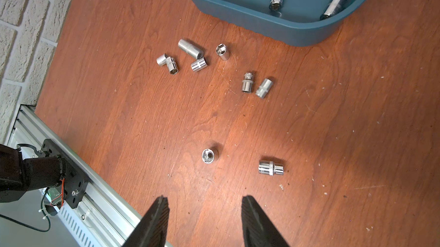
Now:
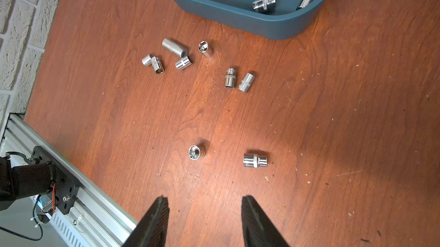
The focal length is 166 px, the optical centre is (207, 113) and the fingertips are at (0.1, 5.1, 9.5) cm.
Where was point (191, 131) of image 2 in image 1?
[205, 134]
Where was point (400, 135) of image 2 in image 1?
[425, 151]
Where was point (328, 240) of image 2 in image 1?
out of view
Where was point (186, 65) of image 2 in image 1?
[202, 67]
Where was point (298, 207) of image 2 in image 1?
[313, 217]
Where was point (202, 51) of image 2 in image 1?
[219, 54]
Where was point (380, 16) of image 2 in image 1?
[409, 28]
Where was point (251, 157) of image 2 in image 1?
[267, 164]
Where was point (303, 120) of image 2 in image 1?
[322, 130]
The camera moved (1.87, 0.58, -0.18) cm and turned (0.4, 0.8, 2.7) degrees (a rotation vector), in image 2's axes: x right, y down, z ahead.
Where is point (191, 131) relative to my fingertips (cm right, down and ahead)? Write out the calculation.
Match in image 1: (205, 134)
Lens distortion: small, but non-square pixels can throw off triangulation
Depth ≈ 26.2 cm
Right of the camera ≈ -2.4 cm
Down from the camera ≈ 2.6 cm
Offset = (right, down, depth) − fingertips = (-2.4, 2.6, 26.2) − (0.1, 5.1, 9.5) = (-2.5, -2.5, 16.7) cm
Would the fingertips close on that exact spot? no
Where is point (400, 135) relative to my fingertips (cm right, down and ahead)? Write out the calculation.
Match in image 1: (425, 151)
Lens distortion: small
With the camera's turn undone = (425, 151) rotated by (-0.4, -0.8, -2.7) degrees = (421, 141)
Parallax in x = 421 − 400 = 21 px
Pixels from centre = 421 − 207 = 214 px
Depth = (focal length × move right − pixels from centre × move ahead) / parallax = (166 × 1.87 − 214 × (-0.18)) / 21 = (310.42 − (-38.52)) / 21 = 348.94 / 21 = 16.6 cm
Right of the camera ≈ 19.5 cm
Down from the camera ≈ 2.0 cm
Offset = (right, down, depth) − fingertips = (19.5, 2.0, 16.6) − (0.1, 5.1, 9.5) = (19.4, -3.1, 7.1) cm
Would the fingertips close on that exact spot? no
